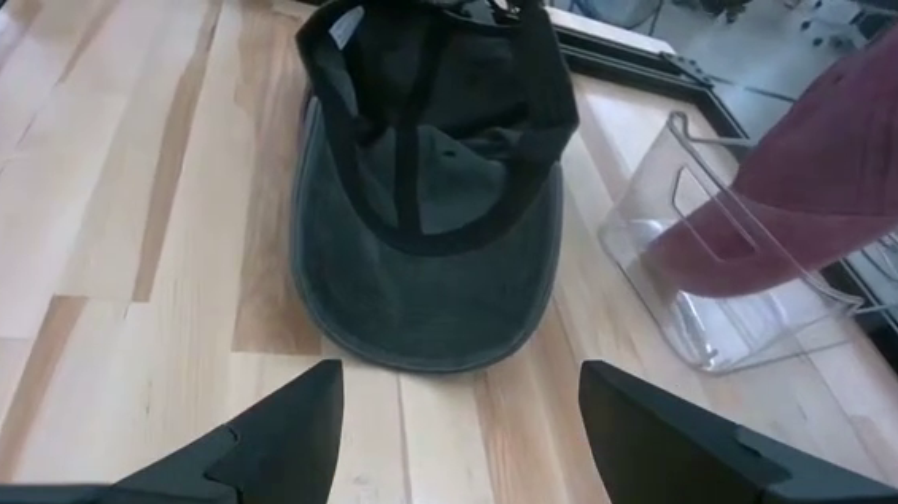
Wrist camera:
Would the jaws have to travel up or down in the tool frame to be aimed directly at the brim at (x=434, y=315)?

Down.

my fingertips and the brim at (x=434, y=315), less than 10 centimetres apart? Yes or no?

No.

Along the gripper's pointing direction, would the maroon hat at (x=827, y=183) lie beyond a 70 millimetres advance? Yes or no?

Yes.

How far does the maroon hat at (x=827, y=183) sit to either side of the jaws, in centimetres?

Right: 21.4 centimetres.

